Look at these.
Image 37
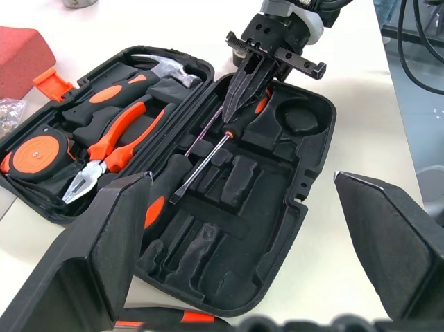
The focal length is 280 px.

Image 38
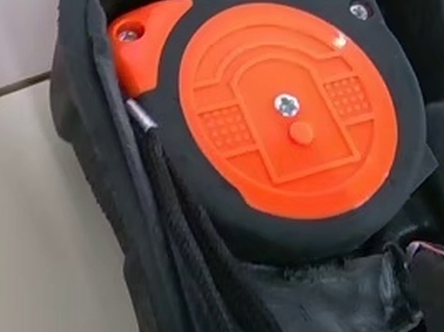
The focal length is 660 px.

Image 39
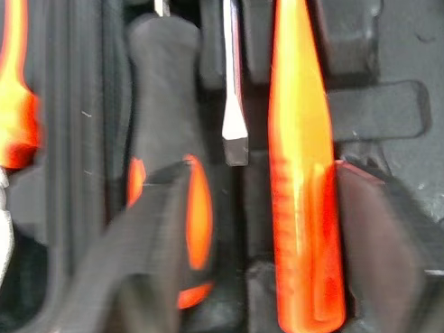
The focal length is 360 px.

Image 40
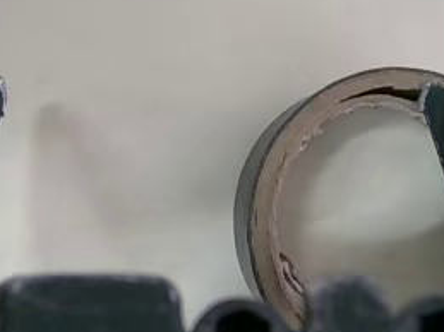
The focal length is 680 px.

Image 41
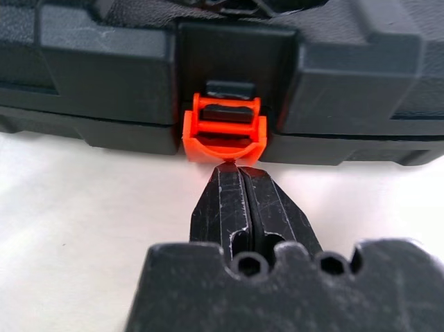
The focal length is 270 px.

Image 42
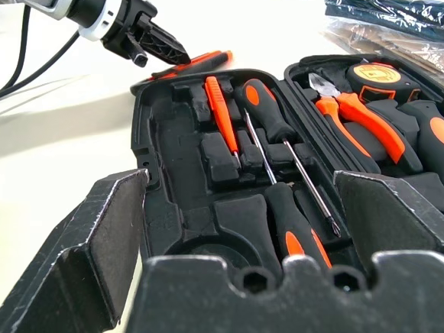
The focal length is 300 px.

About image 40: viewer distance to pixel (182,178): 0.119 metres
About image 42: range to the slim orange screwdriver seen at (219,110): 0.269 metres
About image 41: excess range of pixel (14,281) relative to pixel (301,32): 0.022 metres
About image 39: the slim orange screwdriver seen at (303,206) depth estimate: 0.095 metres
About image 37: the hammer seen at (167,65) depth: 0.342 metres
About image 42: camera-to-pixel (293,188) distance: 0.224 metres
